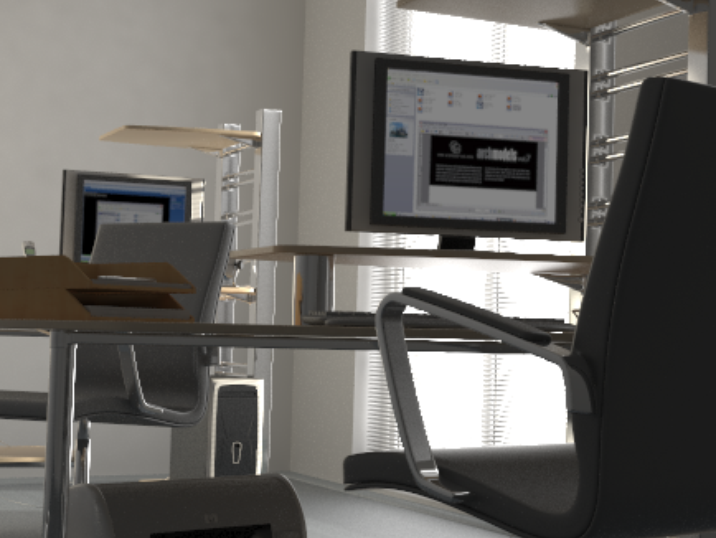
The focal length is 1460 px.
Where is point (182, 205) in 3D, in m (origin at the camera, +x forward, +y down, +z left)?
(5.69, -0.24, 0.66)

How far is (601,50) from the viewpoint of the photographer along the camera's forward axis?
344 centimetres

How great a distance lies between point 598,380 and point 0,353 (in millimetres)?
5563

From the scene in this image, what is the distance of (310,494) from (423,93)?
155 inches

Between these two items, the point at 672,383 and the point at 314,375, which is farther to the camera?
the point at 314,375

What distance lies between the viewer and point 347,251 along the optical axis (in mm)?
2838

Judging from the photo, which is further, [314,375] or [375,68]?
[314,375]

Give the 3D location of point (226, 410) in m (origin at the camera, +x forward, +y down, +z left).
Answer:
(5.23, 0.49, 0.45)

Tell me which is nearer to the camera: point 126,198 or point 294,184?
point 126,198

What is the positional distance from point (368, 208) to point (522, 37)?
2.83 metres

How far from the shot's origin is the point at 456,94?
10.1 feet

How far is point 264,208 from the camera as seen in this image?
18.3 ft

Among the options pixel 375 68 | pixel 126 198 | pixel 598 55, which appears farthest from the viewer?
pixel 126 198

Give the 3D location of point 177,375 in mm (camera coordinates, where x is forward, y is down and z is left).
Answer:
(4295, 304, 511)

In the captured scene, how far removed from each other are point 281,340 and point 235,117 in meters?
5.00

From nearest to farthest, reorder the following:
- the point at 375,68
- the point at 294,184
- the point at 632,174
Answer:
the point at 632,174 → the point at 375,68 → the point at 294,184

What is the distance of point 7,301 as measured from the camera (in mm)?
2793

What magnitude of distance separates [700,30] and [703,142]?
128cm

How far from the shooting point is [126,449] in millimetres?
7245

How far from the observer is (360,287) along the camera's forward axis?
6.87 m

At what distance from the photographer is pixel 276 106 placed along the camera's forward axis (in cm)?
759

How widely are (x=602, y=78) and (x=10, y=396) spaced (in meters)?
1.76

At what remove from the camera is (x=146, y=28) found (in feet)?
24.1
